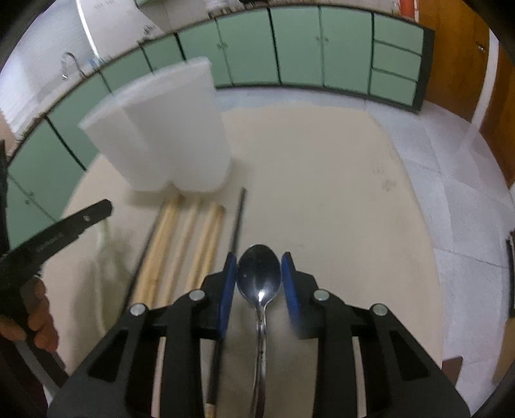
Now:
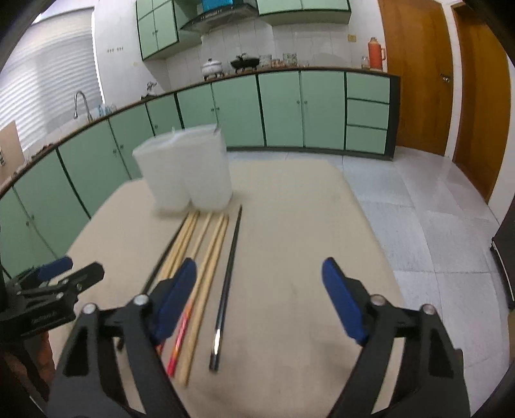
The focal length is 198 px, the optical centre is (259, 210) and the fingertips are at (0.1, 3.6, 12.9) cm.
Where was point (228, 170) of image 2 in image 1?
[221, 127]
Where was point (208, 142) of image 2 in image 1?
[183, 89]
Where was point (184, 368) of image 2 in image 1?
out of view
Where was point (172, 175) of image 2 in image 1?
[136, 149]
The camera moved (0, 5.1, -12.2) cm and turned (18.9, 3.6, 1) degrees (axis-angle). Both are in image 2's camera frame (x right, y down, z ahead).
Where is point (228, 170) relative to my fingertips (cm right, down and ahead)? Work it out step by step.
Same point in image 1: (221, 127)
Lens distortion: small
Without the rotation = (221, 127) rotated by (-18.9, -3.6, -1) degrees = (210, 197)
Parallax in y = 197 − 170 = 27 px
Pixels from centre = 197 − 210 = -13 px
Depth = (focal length × move down − pixels from centre × move ahead) ÷ parallax = (198 × 5.1 − (-13) × (-12.2)) ÷ 27 = (1009.8 − 158.6) ÷ 27 = 851.2 ÷ 27 = 31.5 cm
Right of the camera ≈ -5.1 cm
Down from the camera ≈ -6.5 cm
Offset = (right, down, depth) − fingertips = (-5.1, -6.5, 31.5) − (0.1, 3.6, 12.9) = (-5.2, -10.1, 18.6) cm
Between the fingers? no
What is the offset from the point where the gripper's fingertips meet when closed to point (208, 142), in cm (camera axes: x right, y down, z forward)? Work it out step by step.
Same point in image 1: (183, 89)
Lens distortion: too large to triangulate
Estimated depth ≈ 25.3 cm
Right of the camera ≈ -7.0 cm
Down from the camera ≈ -9.3 cm
Offset = (right, down, depth) − fingertips = (-7.0, -9.3, 25.3) − (0.1, 3.6, 12.9) = (-7.1, -12.9, 12.4) cm
Between the fingers? no
